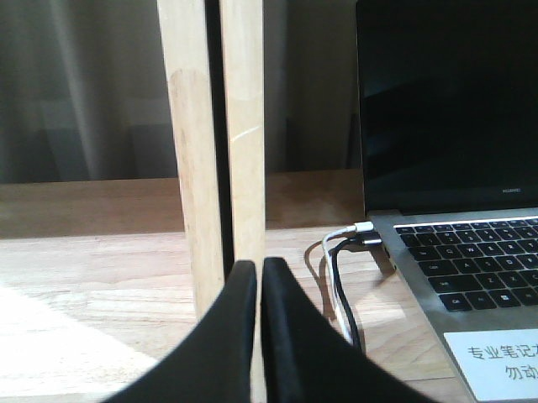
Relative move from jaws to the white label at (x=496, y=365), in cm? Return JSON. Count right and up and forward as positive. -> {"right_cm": 15.2, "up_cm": -13.2, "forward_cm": 10.0}
